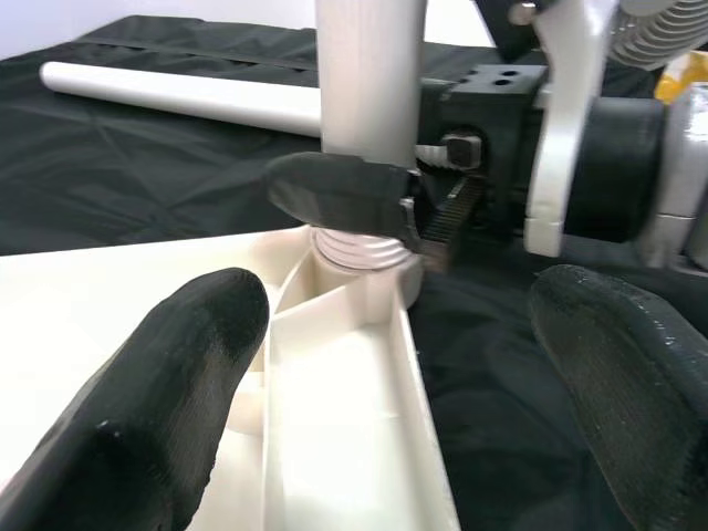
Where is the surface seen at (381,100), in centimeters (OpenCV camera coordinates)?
(0.9, -5.4, 14.6)

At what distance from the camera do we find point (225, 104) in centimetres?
33.7

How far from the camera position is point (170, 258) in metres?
0.210

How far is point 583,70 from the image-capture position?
0.116 metres

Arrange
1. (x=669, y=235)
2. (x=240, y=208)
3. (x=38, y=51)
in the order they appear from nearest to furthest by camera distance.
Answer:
(x=669, y=235), (x=240, y=208), (x=38, y=51)

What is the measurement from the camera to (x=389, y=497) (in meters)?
0.151

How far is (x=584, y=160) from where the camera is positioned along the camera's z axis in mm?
129

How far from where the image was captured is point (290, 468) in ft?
0.520

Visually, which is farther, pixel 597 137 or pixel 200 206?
pixel 200 206

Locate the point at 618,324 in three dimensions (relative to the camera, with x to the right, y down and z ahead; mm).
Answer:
(43, 9, 72)

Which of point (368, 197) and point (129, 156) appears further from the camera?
point (129, 156)

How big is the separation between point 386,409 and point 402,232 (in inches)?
2.95

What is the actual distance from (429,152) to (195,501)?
0.130 metres

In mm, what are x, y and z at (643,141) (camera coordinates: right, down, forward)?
(81, -35, 125)

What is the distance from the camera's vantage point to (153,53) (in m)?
0.538

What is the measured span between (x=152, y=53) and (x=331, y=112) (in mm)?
491

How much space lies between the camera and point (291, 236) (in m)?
0.212

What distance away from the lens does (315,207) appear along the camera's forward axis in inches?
6.01

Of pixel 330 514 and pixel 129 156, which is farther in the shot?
pixel 129 156

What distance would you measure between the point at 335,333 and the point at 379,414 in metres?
0.040

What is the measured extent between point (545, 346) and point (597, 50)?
0.079m

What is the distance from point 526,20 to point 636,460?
0.368 feet

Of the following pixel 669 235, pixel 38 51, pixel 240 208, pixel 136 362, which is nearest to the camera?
pixel 136 362
